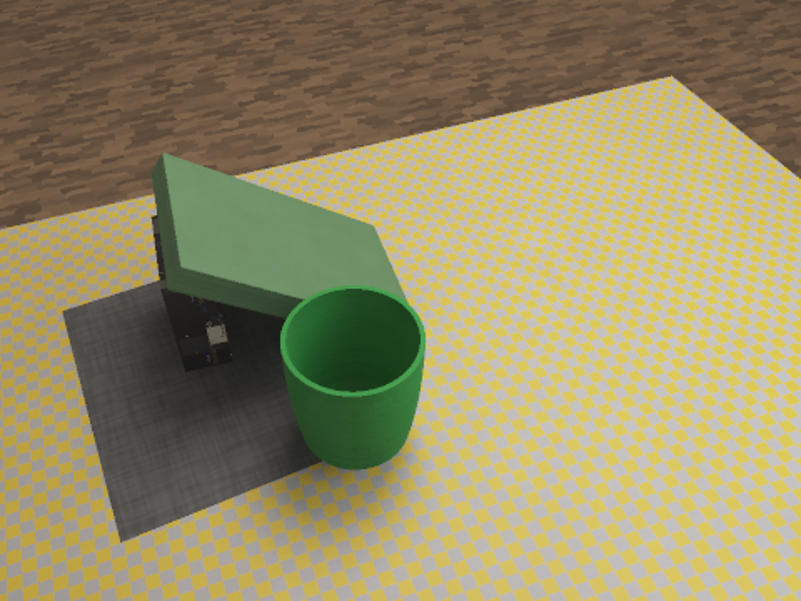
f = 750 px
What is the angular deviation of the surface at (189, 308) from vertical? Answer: About 0°
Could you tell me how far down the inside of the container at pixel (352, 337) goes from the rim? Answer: About 5 inches
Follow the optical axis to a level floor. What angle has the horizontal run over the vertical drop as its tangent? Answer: About 43°
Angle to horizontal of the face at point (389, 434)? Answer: About 85°
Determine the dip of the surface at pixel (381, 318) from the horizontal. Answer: About 89°
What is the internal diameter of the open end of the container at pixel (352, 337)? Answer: About 4 inches
